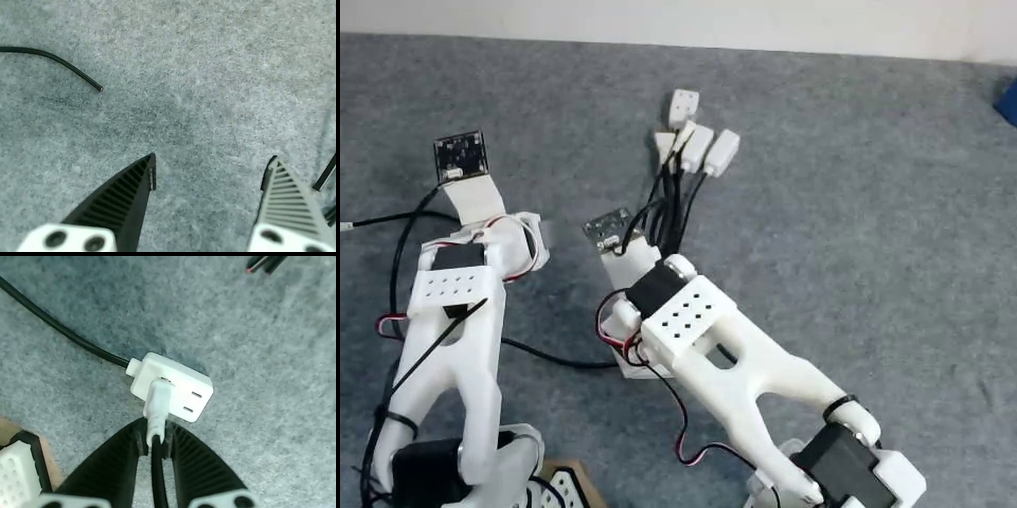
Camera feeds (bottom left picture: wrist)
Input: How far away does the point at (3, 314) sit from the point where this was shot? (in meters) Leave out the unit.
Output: 0.127
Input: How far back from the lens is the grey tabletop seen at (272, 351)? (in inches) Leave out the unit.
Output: 5.5
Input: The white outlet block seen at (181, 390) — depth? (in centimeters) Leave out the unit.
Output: 13.5
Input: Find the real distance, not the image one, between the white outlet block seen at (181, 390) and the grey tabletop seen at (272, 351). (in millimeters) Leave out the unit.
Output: 59
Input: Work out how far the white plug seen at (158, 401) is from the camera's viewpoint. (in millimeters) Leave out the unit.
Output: 121
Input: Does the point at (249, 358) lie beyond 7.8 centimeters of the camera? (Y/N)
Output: Y.
